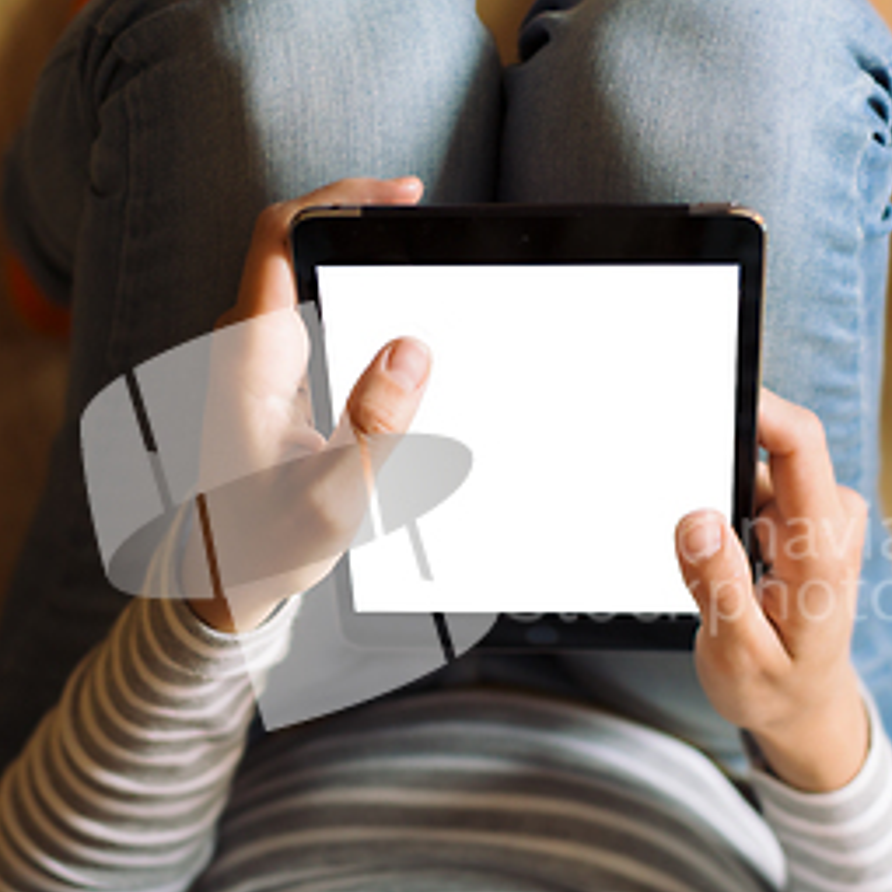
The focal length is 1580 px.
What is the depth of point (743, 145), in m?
0.48
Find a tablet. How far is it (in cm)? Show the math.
Pixel: (543, 407)
Opposite edges: (526, 208), (564, 645)
Span in the image = √((564 − 526)² + (645 − 208)²) = 439 px
Physical span ≈ 12.5 cm
Distance = focal length × physical span / span in the image = 1580 × 12.5 / 439 = 45.0 cm
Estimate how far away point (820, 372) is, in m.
0.50
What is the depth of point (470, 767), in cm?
49.9
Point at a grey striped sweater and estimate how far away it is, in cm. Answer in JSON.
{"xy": [442, 872], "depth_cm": 48.3}
